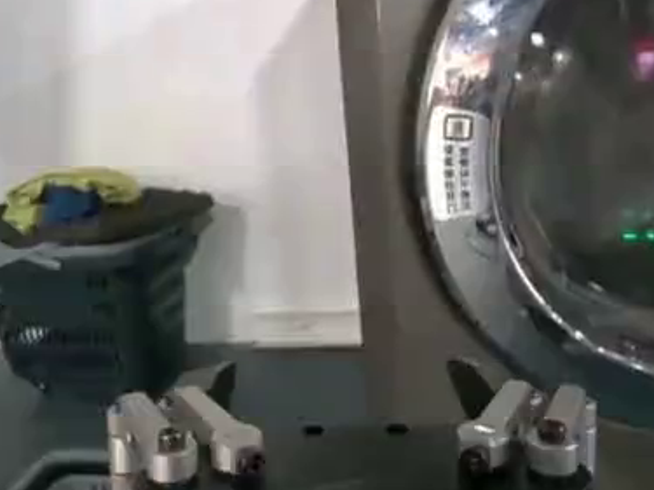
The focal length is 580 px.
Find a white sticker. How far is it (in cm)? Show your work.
Position in the image: (457, 136)
Endpoints: (456, 108), (456, 217)
Span in the image = 217 - 108 = 109 px
Real span: about 9.8 cm
Depth = focal length * real span / span in the image = 580 * 9.8 / 109 = 52.1 cm
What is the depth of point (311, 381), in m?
1.238
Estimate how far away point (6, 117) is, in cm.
135.1
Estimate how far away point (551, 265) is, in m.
0.590
